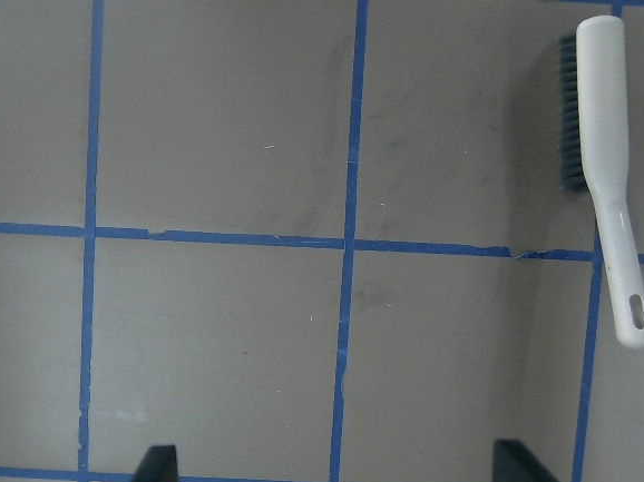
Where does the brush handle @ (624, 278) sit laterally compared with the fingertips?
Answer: right by 252 mm
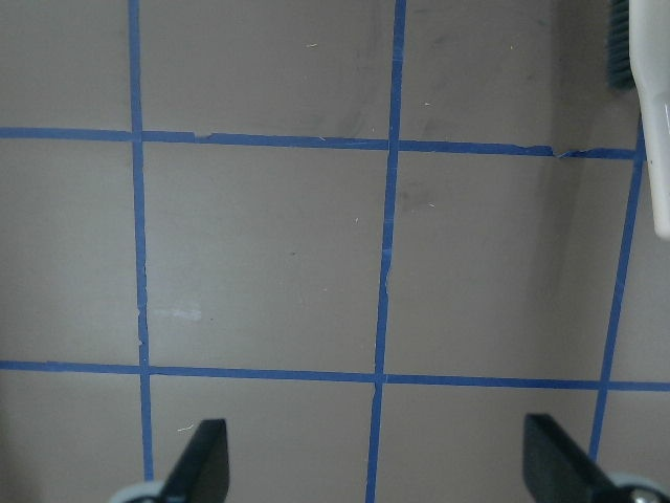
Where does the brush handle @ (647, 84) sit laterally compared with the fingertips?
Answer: right by 245 mm
